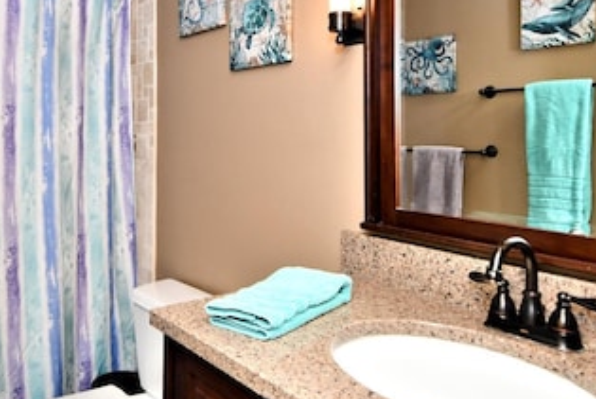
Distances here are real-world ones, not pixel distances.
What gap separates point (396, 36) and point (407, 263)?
0.55 m

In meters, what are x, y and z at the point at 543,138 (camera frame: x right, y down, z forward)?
(0.51, -0.13, 1.15)

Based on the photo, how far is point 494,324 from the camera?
3.50ft

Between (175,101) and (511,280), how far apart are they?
1479 mm

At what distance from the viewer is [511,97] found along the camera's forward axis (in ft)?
3.92

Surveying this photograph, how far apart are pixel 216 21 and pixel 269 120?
0.46 metres

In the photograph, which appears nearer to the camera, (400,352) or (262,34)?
(400,352)

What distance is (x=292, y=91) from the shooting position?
62.8 inches

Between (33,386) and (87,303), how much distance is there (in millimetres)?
352

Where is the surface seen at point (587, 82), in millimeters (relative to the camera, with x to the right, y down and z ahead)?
(561, -234, 1071)

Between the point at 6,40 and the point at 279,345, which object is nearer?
the point at 279,345

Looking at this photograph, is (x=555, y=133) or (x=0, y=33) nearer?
(x=555, y=133)

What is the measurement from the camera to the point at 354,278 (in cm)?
141

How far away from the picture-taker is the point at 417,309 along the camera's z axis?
3.92ft

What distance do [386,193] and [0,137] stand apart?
4.87ft

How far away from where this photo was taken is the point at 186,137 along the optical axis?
209 centimetres

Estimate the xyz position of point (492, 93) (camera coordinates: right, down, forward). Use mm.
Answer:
(434, -244, 1221)

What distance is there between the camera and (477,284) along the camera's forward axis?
46.3 inches

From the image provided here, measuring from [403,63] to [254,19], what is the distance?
0.58 m

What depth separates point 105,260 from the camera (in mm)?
2263

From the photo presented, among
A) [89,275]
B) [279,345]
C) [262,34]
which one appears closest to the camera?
[279,345]

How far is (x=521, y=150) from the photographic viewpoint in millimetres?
1182

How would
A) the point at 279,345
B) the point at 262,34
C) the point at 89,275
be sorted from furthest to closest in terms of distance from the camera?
the point at 89,275, the point at 262,34, the point at 279,345
